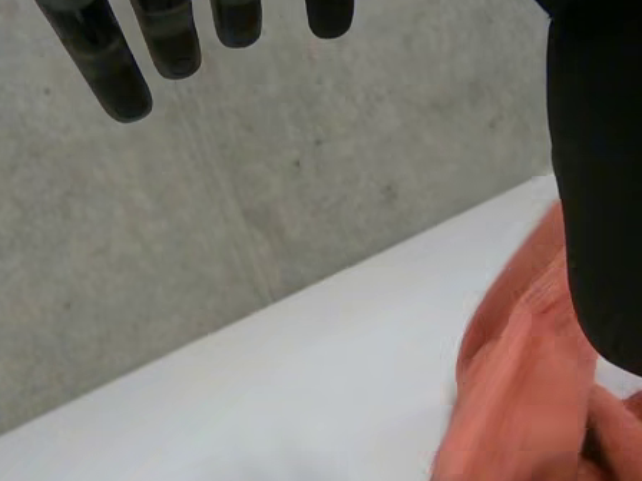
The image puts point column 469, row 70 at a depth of 81 cm.
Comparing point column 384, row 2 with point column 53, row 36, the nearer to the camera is point column 53, row 36.
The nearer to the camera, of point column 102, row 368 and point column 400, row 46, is point column 102, row 368.
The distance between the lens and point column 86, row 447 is 51 cm.
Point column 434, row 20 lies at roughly 78 cm from the camera.
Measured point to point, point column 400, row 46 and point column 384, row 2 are 6 cm apart.
